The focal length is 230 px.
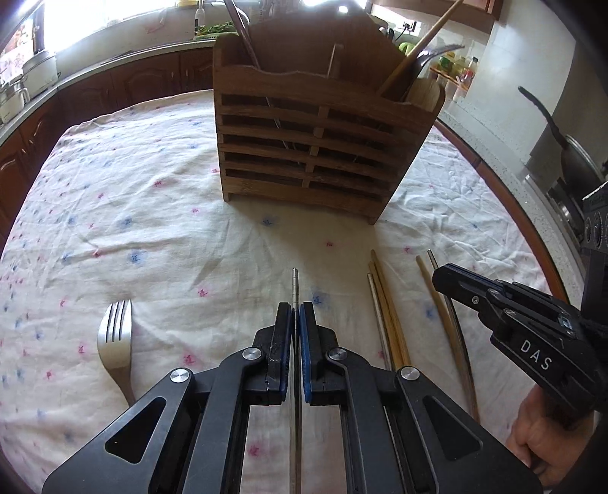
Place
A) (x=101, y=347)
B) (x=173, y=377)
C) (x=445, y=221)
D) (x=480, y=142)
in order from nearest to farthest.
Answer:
1. (x=173, y=377)
2. (x=101, y=347)
3. (x=445, y=221)
4. (x=480, y=142)

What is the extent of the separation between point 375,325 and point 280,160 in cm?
13.8

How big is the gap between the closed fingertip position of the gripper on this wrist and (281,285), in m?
0.031

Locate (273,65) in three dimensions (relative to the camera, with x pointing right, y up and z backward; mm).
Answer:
(-15, 144, -143)

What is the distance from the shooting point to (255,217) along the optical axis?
190 millimetres

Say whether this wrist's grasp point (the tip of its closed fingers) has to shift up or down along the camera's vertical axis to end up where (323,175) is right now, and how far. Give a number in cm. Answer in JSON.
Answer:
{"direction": "up", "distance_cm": 9.0}

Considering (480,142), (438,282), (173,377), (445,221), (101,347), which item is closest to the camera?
(173,377)

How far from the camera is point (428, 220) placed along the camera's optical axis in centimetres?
22.5

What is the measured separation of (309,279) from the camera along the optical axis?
165 mm

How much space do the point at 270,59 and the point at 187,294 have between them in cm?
18.7

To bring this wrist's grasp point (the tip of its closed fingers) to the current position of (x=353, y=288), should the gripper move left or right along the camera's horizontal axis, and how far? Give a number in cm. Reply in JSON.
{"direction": "right", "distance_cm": 4.5}

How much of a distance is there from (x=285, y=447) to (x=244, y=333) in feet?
0.250

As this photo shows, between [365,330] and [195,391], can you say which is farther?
[365,330]

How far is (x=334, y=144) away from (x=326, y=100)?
34 millimetres

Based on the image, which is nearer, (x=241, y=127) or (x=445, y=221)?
(x=241, y=127)

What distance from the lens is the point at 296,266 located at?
0.557 ft

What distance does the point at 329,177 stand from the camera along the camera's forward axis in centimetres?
17.1

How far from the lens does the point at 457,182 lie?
297 millimetres

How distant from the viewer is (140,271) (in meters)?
0.145

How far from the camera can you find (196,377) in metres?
0.069

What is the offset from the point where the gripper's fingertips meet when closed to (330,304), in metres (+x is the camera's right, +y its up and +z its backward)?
(0.026, -0.003, -0.026)

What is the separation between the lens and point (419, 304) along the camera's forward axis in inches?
6.55

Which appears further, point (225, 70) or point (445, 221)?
point (445, 221)

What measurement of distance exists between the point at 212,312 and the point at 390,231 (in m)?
0.167

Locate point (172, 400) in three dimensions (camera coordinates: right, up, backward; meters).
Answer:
(-0.036, -0.045, -0.053)

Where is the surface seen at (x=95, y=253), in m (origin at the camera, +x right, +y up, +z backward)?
(-0.164, -0.004, -0.144)

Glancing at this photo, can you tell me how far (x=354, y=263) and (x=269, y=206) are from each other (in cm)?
8.5
